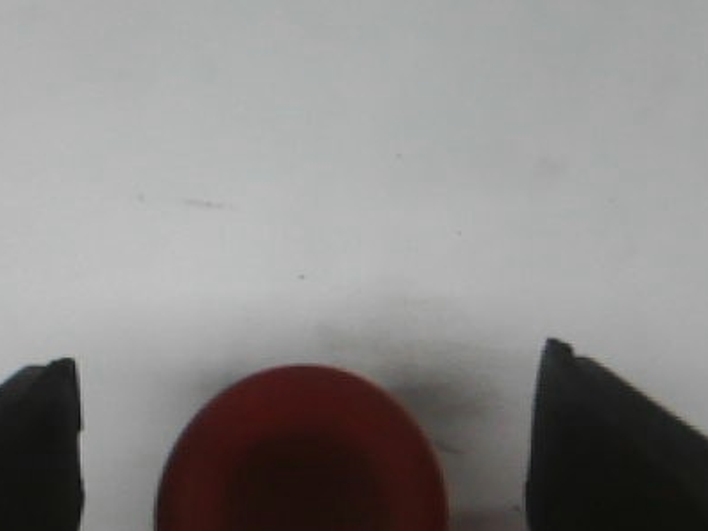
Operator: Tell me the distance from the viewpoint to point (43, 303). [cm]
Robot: About 18 cm
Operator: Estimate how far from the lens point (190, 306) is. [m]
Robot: About 0.19 m
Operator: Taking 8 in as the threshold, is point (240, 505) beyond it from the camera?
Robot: No
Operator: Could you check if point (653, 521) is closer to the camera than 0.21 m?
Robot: Yes
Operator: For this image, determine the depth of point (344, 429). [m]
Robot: About 0.11 m
